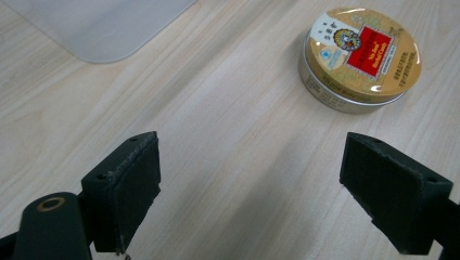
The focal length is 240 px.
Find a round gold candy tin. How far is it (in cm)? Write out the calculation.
Pixel: (359, 63)
Endpoints: (317, 20), (396, 99)
Apparent span = √((396 − 317)² + (99 − 20)²) = 112 px
Physical span ≈ 6.8 cm
Depth = focal length × physical span / apparent span = 240 × 6.8 / 112 = 14.6 cm
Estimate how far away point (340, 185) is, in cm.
13.6
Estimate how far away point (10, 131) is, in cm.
13.7
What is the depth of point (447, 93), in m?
0.165
